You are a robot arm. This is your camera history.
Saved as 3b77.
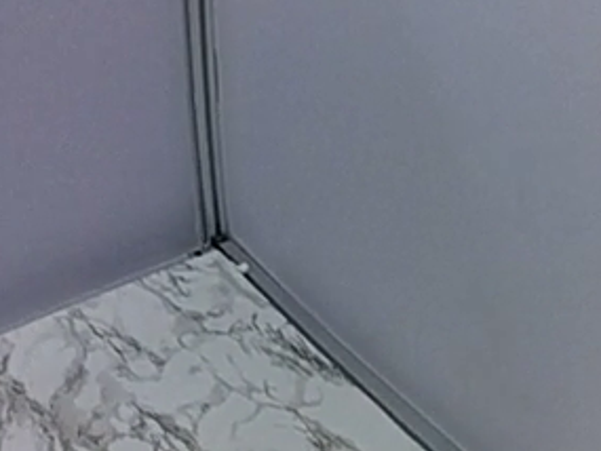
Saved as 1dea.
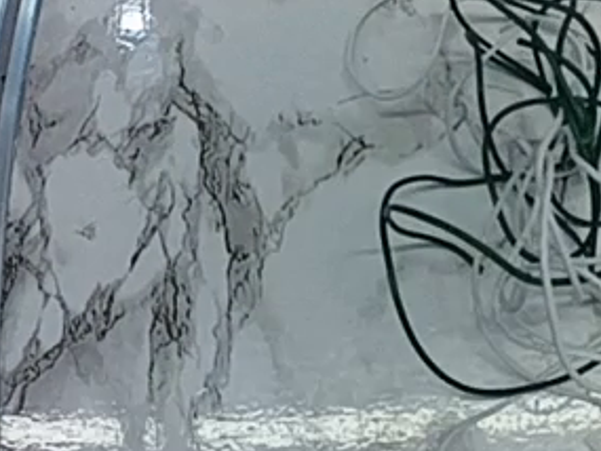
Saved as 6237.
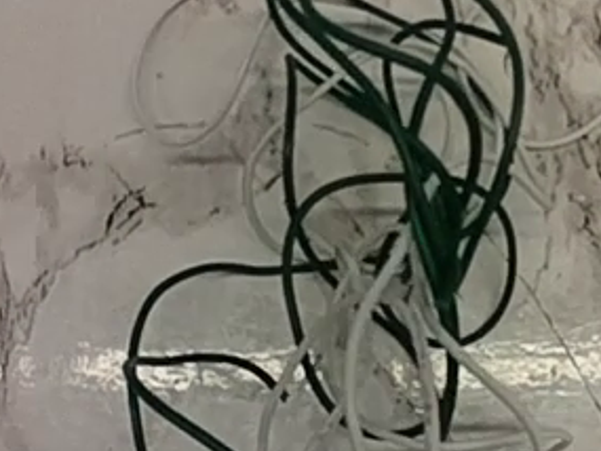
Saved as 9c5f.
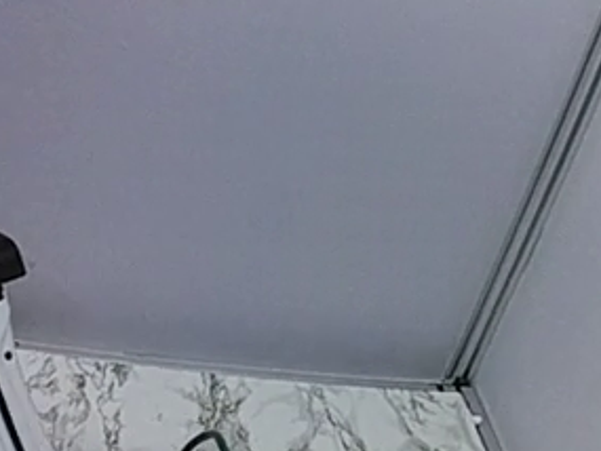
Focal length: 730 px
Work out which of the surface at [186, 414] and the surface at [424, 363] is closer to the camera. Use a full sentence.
Of the surface at [186, 414] and the surface at [424, 363], the camera is closer to the surface at [186, 414].

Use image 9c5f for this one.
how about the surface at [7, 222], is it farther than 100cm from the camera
No.

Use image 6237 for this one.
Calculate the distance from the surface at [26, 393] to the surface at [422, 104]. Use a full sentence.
The surface at [26, 393] and the surface at [422, 104] sit about 11.7cm from each other.

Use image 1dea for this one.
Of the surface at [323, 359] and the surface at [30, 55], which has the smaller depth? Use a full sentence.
Of the surface at [323, 359] and the surface at [30, 55], the camera is closer to the surface at [323, 359].

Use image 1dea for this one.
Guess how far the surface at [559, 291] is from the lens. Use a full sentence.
The camera is separated from the surface at [559, 291] by 20.8cm.

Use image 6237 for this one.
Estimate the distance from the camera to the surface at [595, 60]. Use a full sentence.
The surface at [595, 60] appears at a camera distance of 17.0cm.

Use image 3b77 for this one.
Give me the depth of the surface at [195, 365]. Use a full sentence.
The camera sees the surface at [195, 365] at a depth of 80.8cm.

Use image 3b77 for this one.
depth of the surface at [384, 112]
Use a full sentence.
The distance between the lens and the surface at [384, 112] is 63.6cm.

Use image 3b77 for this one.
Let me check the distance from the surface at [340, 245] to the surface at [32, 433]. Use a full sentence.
As the crow flies, the surface at [340, 245] to the surface at [32, 433] is 38.9cm.

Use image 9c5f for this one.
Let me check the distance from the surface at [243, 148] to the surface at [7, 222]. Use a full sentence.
From the surface at [243, 148] to the surface at [7, 222] it is 31.2cm.

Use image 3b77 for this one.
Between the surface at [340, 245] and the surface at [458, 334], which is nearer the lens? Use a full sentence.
Between the surface at [458, 334] and the surface at [340, 245], the one more in the foreground is the surface at [458, 334].

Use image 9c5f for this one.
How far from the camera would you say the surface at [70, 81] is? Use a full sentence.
The surface at [70, 81] sits 78.9cm from the camera.

